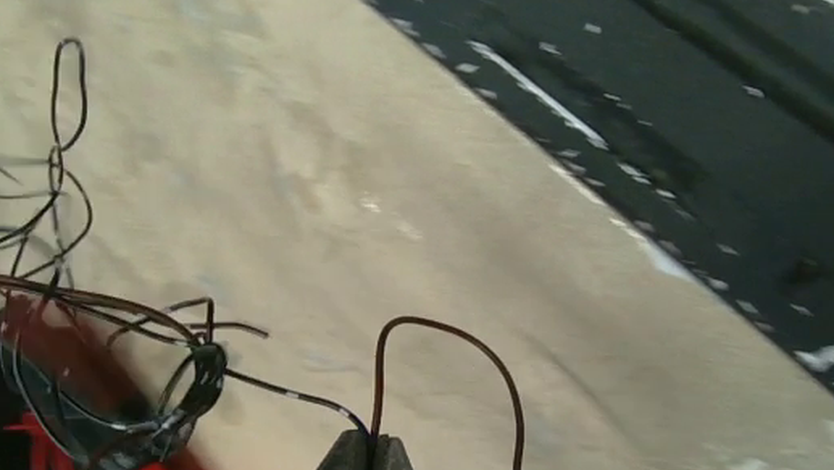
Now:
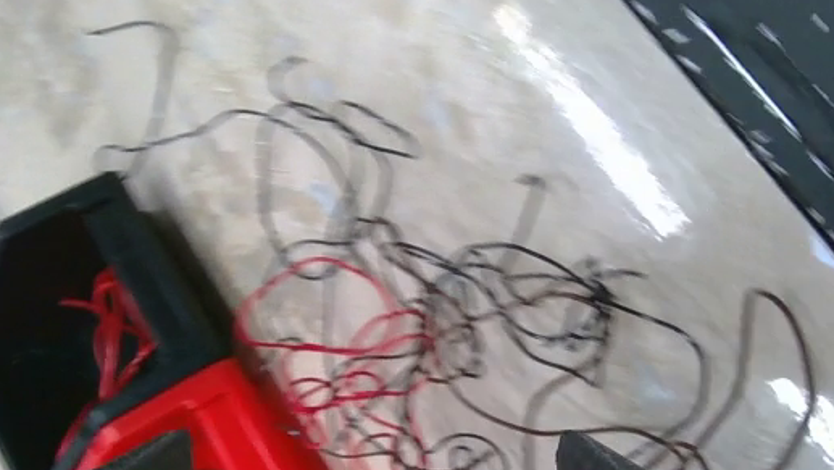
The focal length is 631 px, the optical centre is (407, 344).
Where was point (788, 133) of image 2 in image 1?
[592, 144]
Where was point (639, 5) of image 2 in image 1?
[427, 44]
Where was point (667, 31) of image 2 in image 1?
[459, 65]
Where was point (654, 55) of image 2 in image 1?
[455, 90]
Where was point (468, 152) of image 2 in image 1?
[318, 219]
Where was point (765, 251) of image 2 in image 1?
[608, 270]
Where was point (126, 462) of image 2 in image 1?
on the gripper
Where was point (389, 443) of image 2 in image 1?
out of view
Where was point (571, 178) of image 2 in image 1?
[413, 228]
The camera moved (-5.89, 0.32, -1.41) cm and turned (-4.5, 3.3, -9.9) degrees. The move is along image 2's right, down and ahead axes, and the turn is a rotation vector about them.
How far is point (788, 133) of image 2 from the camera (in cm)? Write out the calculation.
Same point in image 1: (592, 144)
Lens distortion: small
Corrected for the turn = (592, 144) rotated by (4.5, -3.3, 9.9) degrees = (594, 125)
Parallax in x = 594 - 788 = -194 px
Pixels from centre = 594 - 407 = 187 px
Depth = (focal length * move right - pixels from centre * move ahead) / parallax = (631 * (-5.89) - 187 * (-1.41)) / (-194) = (-3716.59 - (-263.67)) / (-194) = -3452.92 / (-194) = 17.8 cm
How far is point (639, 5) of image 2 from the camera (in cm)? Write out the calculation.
Same point in image 1: (427, 44)
Lens distortion: small
Corrected for the turn = (427, 44) rotated by (4.5, -3.3, 9.9) degrees = (449, -13)
Parallax in x = 449 - 639 = -190 px
Pixels from centre = 449 - 407 = 42 px
Depth = (focal length * move right - pixels from centre * move ahead) / parallax = (631 * (-5.89) - 42 * (-1.41)) / (-190) = (-3716.59 - (-59.22)) / (-190) = -3657.37 / (-190) = 19.2 cm
